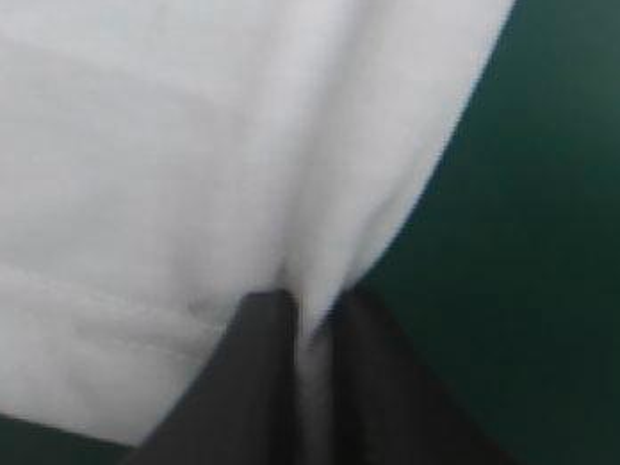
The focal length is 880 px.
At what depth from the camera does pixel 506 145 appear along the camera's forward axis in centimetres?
11.3

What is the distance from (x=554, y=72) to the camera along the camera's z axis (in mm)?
109

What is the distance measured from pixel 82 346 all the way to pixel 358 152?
0.163ft

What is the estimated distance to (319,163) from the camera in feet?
0.376

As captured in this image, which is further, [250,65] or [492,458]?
[250,65]

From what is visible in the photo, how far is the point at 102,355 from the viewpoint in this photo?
0.129 metres

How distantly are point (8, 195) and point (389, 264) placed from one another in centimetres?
5.4

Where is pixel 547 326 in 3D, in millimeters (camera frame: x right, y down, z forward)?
(32, 12, 121)

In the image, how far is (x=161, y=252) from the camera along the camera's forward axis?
12.3cm

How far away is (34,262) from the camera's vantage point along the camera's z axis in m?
0.127

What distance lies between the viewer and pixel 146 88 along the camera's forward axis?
117 mm

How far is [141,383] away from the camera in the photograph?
0.422 ft

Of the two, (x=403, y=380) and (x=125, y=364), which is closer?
(x=403, y=380)

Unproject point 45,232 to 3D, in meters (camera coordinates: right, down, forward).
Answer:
(-0.037, 0.000, 0.125)

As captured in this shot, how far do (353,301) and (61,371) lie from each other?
0.046 metres

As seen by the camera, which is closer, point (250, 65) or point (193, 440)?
point (193, 440)

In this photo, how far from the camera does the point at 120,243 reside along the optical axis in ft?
0.407

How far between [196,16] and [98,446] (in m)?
0.065

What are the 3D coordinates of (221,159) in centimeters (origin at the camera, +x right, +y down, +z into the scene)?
(-1.2, -1.0, 11.8)

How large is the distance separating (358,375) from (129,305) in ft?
0.141

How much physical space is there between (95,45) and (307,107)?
3.0 centimetres
